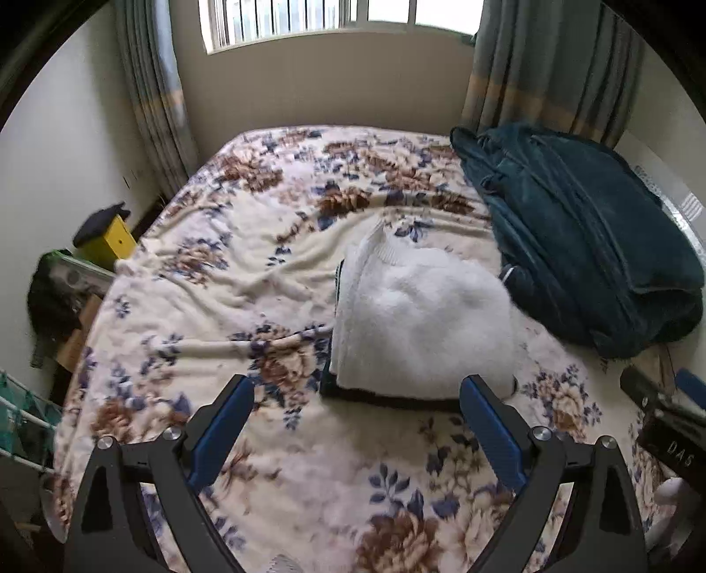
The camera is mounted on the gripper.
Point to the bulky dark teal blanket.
column 582, row 247
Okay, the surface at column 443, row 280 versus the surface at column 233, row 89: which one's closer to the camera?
surface at column 443, row 280
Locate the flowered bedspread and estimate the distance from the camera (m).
column 219, row 308, 0.47 metres
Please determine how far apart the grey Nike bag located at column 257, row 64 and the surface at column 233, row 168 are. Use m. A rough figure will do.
grey Nike bag not visible
